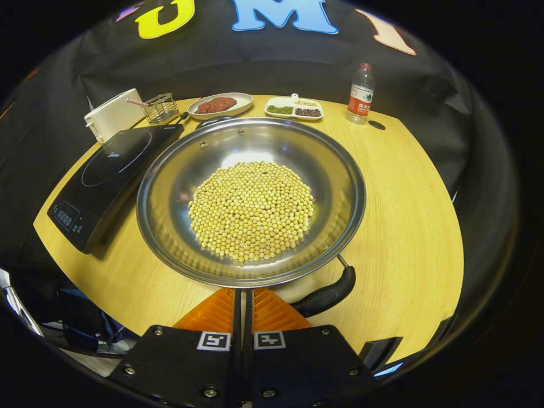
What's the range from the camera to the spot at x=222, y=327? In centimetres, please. 7.4
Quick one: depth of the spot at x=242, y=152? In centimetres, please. 26.6
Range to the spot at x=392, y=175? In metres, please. 0.302
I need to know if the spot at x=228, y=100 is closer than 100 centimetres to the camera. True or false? True
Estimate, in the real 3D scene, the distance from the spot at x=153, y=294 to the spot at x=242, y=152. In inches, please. 10.4
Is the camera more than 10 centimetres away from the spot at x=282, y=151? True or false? True
